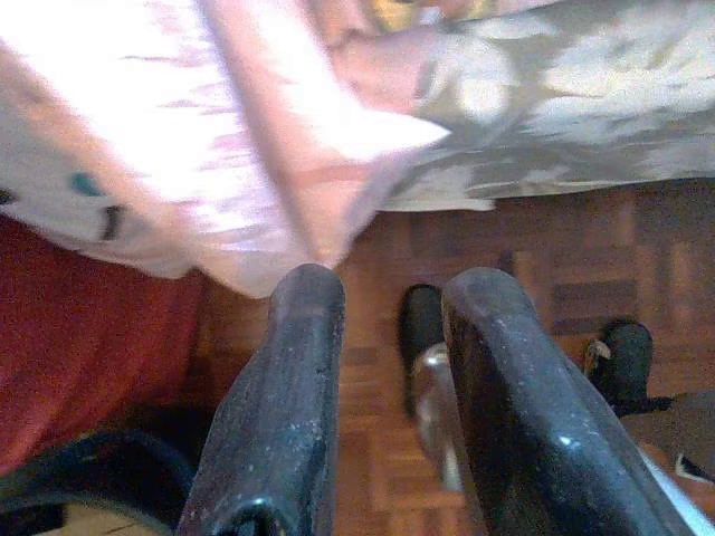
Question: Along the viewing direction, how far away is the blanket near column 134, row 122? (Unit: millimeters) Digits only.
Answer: 157

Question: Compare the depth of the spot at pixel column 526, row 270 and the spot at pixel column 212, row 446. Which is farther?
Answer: spot at pixel column 526, row 270

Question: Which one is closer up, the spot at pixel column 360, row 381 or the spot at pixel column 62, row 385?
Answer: spot at pixel column 62, row 385

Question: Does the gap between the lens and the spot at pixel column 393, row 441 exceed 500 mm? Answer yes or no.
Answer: yes

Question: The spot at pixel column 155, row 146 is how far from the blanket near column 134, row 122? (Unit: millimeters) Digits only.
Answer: 11

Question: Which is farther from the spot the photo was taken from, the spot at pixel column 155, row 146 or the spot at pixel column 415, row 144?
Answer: spot at pixel column 415, row 144

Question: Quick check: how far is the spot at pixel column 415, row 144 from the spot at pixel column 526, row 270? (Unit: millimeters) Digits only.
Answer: 498

